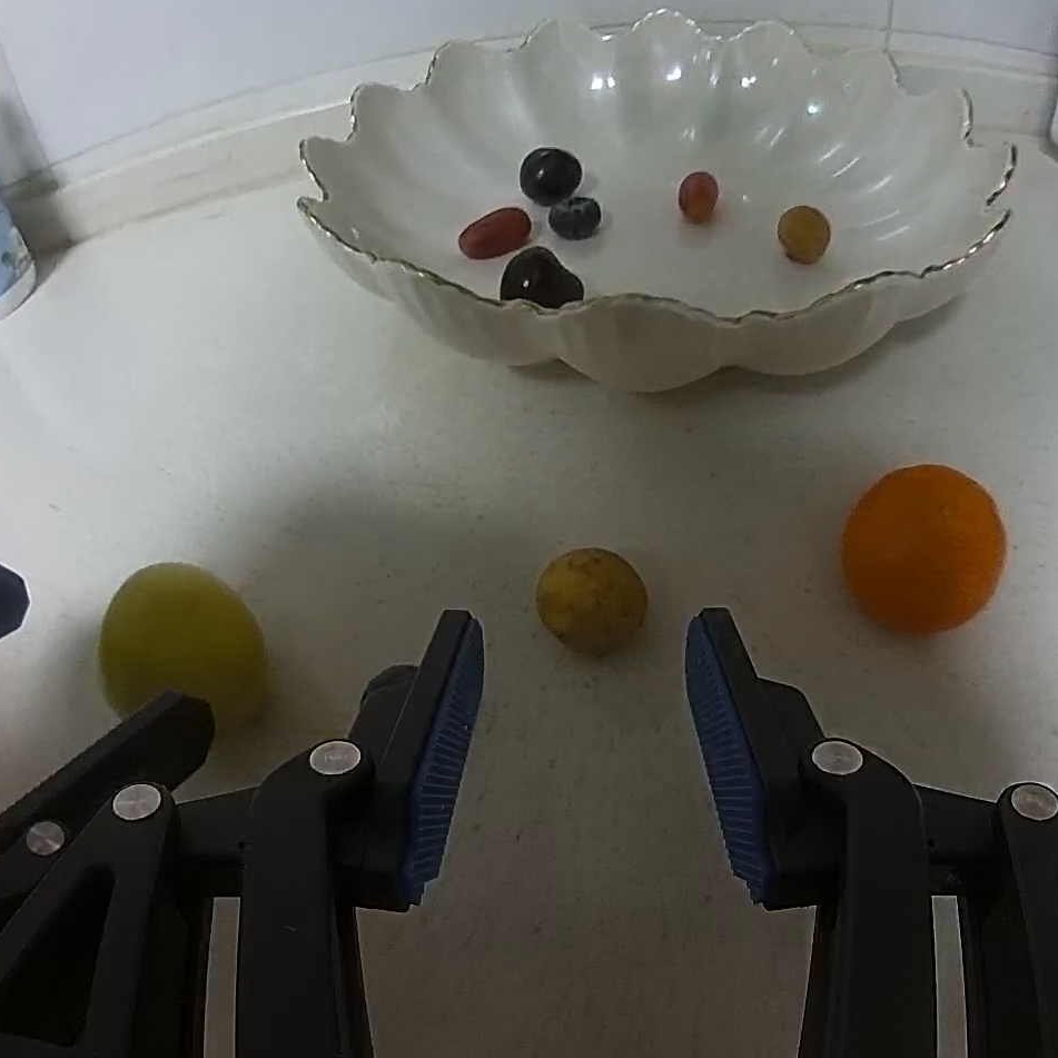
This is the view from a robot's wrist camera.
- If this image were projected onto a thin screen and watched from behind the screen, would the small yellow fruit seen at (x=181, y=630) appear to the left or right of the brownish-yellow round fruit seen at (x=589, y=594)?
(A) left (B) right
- (B)
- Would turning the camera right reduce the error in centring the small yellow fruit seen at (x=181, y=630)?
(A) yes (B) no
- (B)
